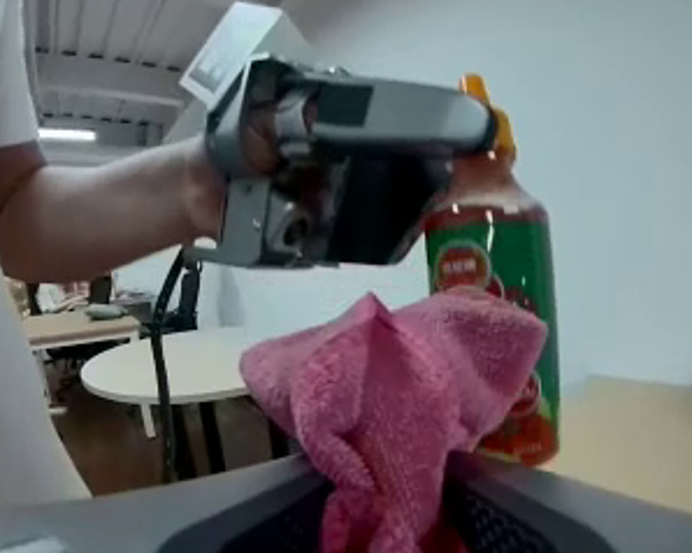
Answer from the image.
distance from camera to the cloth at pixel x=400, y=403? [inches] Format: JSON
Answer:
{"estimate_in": 3.5}
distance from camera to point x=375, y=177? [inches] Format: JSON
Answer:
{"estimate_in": 7.9}
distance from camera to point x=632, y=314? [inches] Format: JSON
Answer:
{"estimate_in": 27.8}
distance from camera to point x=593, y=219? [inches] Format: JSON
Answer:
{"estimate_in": 30.4}
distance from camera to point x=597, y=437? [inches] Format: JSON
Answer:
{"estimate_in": 19.7}
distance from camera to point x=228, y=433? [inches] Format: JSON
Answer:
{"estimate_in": 83.5}
